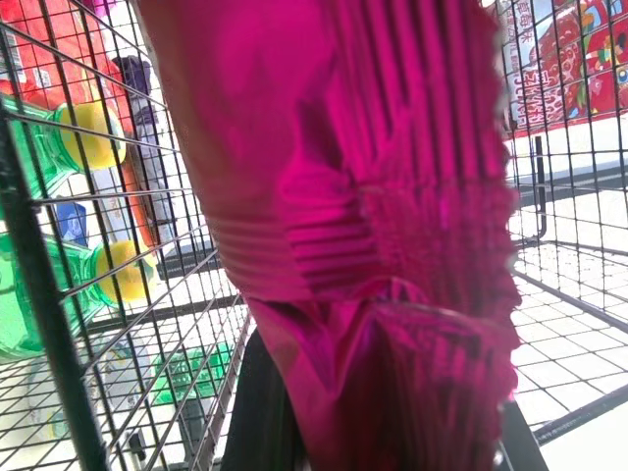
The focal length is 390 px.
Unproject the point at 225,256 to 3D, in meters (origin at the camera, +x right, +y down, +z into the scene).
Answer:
(-0.015, 0.004, 0.067)

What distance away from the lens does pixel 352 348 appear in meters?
0.061

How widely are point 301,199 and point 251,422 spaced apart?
3.7 centimetres

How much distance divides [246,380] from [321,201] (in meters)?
0.034

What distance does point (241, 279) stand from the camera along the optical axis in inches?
2.58

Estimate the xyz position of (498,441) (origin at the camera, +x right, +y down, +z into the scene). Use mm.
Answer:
(29, 32, 59)

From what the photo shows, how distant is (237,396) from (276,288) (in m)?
0.020

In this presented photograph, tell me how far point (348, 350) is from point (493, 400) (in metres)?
0.023

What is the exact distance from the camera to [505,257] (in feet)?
0.185

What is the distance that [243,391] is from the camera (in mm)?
66

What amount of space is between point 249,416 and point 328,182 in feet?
0.131

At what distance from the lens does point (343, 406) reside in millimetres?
62

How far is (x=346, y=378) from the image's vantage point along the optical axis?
61 millimetres

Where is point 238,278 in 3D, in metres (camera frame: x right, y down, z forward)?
(-0.012, 0.007, 0.066)

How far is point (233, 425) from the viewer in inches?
2.44

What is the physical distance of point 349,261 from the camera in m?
0.061

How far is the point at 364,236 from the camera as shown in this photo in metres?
0.060

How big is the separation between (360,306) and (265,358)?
20mm
